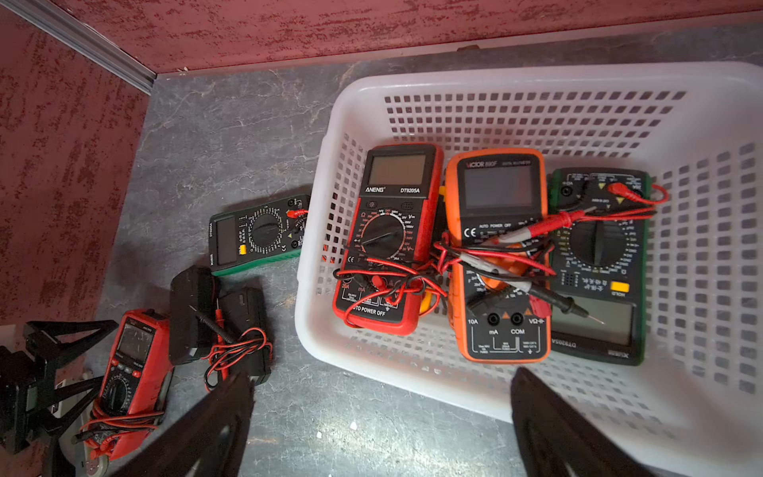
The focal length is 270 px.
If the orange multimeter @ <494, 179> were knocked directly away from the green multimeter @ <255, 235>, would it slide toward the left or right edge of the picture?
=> right
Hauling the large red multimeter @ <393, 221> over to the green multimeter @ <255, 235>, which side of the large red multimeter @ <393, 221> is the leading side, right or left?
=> left
